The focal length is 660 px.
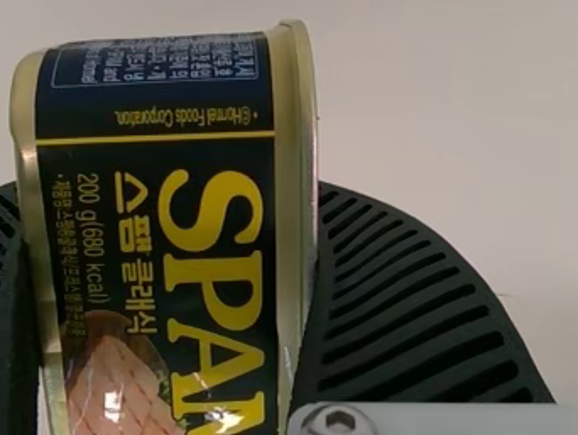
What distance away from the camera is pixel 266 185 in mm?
107

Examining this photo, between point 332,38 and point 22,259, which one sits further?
point 332,38

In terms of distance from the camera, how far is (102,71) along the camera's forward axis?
10.6 cm

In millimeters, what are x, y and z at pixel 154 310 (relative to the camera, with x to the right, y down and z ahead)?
(-23, 16, 112)

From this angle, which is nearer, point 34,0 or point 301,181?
point 301,181

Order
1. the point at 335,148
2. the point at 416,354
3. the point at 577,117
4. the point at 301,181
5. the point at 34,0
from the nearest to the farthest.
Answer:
the point at 416,354 → the point at 301,181 → the point at 34,0 → the point at 335,148 → the point at 577,117

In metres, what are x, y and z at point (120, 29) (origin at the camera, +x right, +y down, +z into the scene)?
(-0.090, -0.100, 0.341)

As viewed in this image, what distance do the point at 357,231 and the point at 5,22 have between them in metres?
0.276

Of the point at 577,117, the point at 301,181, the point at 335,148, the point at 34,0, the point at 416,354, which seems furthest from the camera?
the point at 577,117

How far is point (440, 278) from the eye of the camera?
0.105 meters

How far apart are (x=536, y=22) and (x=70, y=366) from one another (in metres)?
0.417

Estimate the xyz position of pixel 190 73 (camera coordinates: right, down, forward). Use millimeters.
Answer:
(-16, -24, 106)

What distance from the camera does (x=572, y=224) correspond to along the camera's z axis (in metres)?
0.427

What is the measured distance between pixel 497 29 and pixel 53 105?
385 mm

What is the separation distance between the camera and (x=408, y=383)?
0.085 m

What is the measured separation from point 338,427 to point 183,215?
49 millimetres

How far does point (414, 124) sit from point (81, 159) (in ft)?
1.039

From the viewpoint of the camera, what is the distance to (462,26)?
1.385 ft

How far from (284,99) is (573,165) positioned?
0.377 m

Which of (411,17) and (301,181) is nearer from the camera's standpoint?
(301,181)

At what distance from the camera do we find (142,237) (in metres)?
0.108

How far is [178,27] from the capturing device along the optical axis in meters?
0.353

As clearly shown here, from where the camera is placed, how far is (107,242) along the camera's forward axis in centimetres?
10.7
